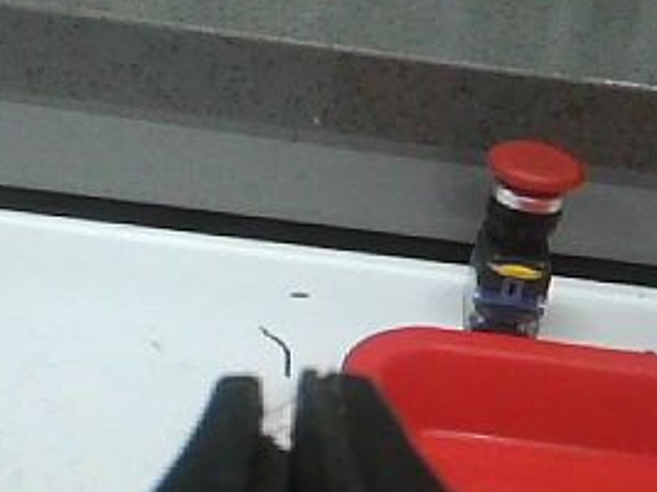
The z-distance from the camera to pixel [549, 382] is 432 mm.
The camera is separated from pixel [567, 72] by 517 mm.
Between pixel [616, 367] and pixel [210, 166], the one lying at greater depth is pixel [210, 166].
